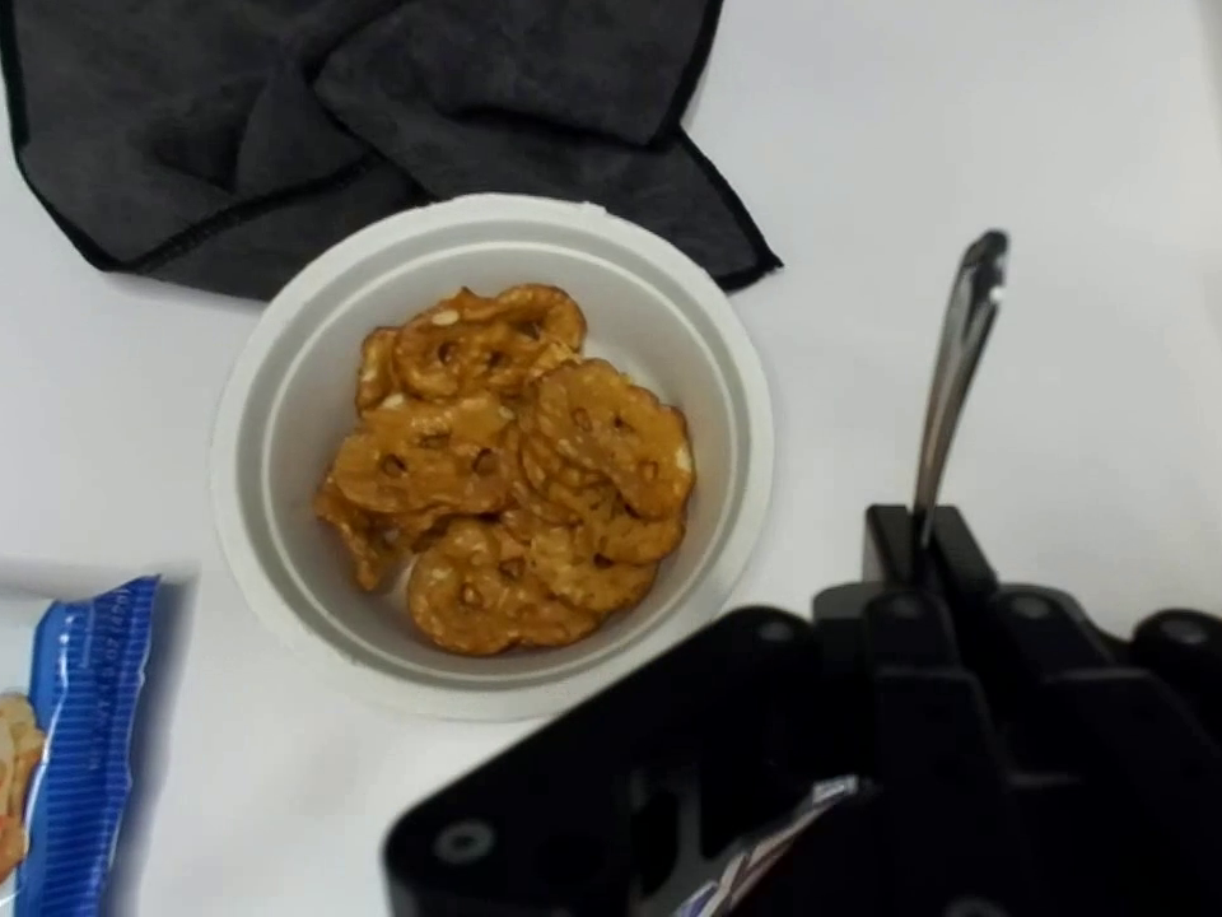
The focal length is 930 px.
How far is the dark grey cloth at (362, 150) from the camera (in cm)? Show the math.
Real size ≈ 24.6 cm
Edge pixels: (13, 150), (699, 150)
Apparent size = 699 − 13 = 686 px
Distance = focal length × real size / apparent size = 930 × 24.6 / 686 = 33.3 cm
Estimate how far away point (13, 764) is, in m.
0.256
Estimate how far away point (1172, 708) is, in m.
0.099
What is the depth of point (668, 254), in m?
0.284
